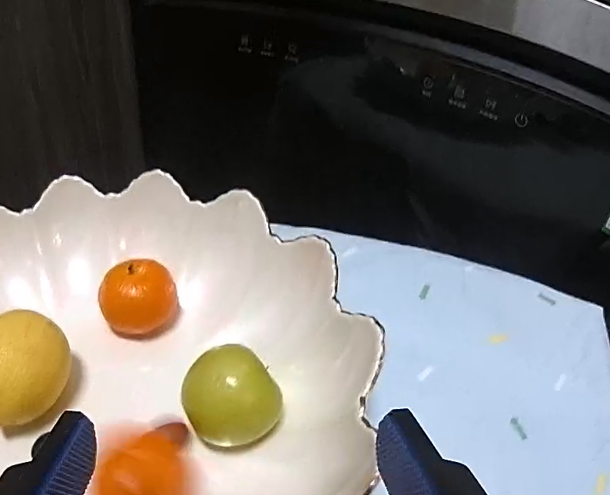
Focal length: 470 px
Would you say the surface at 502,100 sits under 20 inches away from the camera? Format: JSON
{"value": true}
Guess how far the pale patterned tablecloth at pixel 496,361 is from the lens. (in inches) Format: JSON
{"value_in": 11.1}
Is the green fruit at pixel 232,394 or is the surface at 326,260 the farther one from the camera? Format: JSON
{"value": "surface at 326,260"}
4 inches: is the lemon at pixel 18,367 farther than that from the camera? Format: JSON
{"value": true}
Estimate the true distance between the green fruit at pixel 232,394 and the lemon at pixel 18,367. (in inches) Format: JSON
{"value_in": 4.0}
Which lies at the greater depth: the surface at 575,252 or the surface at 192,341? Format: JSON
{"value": "surface at 575,252"}
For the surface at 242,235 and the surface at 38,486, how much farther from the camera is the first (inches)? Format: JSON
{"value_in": 8.1}
